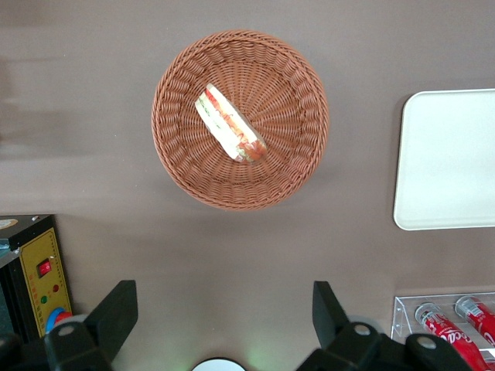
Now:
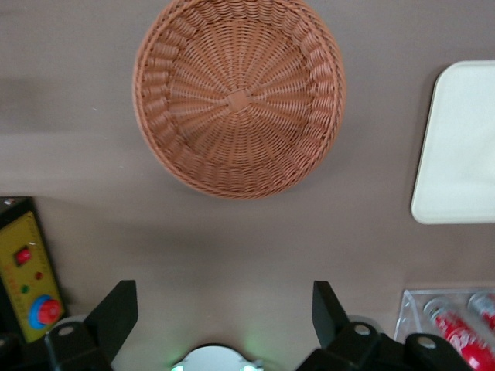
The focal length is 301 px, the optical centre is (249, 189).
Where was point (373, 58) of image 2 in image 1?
[351, 89]
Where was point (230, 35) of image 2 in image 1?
[231, 73]
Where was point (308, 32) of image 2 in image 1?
[296, 69]
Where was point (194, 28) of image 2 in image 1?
[202, 68]
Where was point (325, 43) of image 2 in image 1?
[309, 78]
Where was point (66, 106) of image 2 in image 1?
[91, 133]
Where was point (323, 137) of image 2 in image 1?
[312, 155]
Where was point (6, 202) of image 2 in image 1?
[33, 218]
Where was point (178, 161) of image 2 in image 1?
[188, 177]
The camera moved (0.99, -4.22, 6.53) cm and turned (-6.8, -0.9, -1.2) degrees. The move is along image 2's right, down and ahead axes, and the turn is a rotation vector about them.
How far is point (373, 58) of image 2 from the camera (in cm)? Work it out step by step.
Match in image 1: (351, 89)
Lens distortion: small
Corrected for the turn = (351, 89) rotated by (6.8, 0.9, 1.2) degrees = (364, 49)
Shift in x = 364 − 373 = -9 px, too small to triangulate
Depth ≈ 44.1 cm
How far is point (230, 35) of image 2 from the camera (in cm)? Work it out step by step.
Match in image 1: (231, 73)
Lens distortion: small
Corrected for the turn = (231, 73) rotated by (6.8, 0.9, 1.2) degrees = (238, 30)
Shift in x = 238 − 230 = 8 px, too small to triangulate
Depth ≈ 42.4 cm
